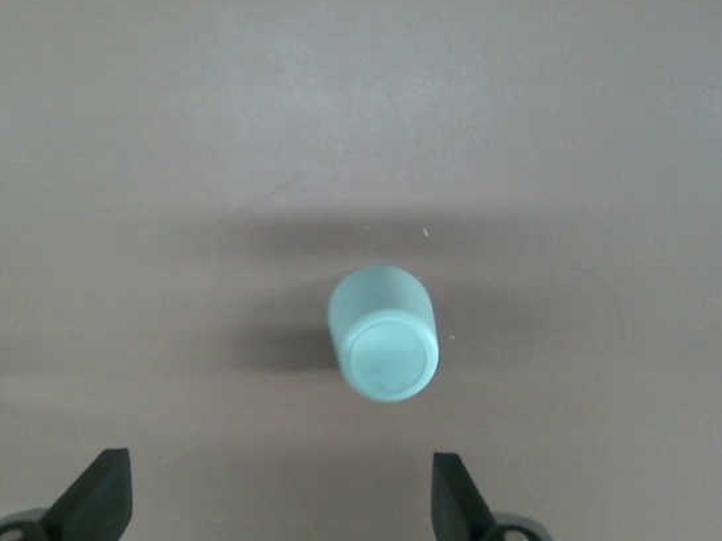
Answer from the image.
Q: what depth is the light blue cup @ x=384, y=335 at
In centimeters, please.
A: 29.0 cm
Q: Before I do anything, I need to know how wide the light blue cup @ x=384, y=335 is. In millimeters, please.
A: 62 mm
